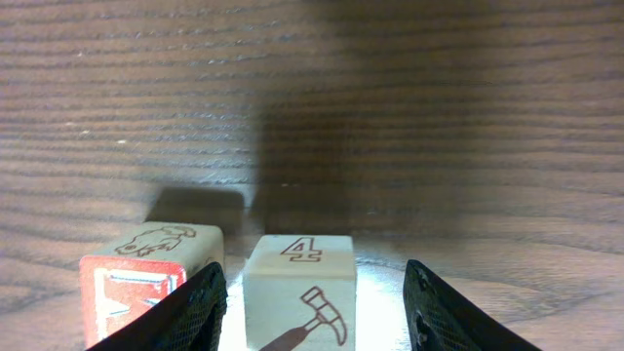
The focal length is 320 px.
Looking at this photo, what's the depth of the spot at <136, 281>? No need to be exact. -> 8 centimeters.
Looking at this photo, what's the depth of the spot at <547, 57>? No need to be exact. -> 10 centimeters.
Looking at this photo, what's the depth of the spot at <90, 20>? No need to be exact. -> 10 centimeters.
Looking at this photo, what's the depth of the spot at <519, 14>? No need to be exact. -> 10 centimeters.
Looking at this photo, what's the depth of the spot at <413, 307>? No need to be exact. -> 9 centimeters.
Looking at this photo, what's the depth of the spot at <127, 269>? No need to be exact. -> 8 centimeters.
